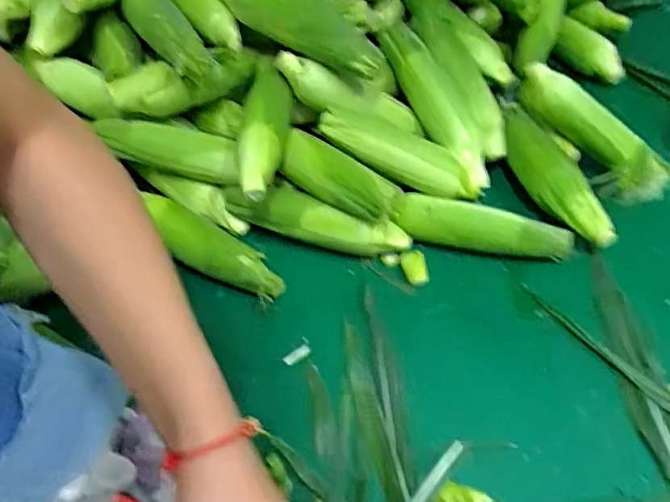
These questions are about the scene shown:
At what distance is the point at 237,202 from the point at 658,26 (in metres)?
0.878

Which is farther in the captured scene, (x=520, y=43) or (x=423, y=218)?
(x=520, y=43)

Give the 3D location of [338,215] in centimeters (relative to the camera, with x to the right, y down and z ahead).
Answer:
(0.4, -4.0, 57.8)

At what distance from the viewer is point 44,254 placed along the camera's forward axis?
0.921ft

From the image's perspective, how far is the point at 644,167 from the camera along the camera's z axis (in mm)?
622

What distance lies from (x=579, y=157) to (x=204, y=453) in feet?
1.934

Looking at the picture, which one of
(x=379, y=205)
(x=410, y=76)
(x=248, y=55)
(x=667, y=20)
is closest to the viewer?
(x=379, y=205)

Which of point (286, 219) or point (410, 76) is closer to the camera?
point (286, 219)

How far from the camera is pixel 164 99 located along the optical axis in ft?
2.038

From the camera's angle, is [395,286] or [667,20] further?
[667,20]

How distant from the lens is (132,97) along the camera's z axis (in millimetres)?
638

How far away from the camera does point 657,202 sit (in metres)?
0.638

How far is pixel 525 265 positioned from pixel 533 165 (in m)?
0.151

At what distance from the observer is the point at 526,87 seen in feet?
2.136

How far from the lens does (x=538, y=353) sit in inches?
21.42

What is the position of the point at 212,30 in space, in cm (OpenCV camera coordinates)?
(-15.1, -27.3, 62.6)

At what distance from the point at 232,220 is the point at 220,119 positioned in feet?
0.410

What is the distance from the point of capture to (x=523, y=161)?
0.663 m

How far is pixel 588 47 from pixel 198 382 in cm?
87.1

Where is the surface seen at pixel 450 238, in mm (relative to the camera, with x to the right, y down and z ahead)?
(135, -15, 594)

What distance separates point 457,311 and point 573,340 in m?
0.122

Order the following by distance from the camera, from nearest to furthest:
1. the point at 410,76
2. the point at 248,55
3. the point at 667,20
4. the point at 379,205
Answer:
the point at 379,205, the point at 248,55, the point at 410,76, the point at 667,20

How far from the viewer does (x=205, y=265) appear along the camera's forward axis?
577 mm
